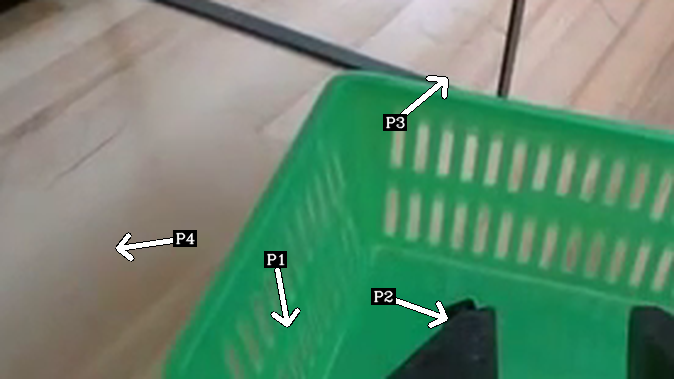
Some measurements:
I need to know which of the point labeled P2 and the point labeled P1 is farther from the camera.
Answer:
The point labeled P2
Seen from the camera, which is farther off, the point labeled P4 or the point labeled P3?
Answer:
The point labeled P3
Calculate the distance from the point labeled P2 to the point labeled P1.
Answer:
0.055 m
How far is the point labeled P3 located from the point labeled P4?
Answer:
0.149 m
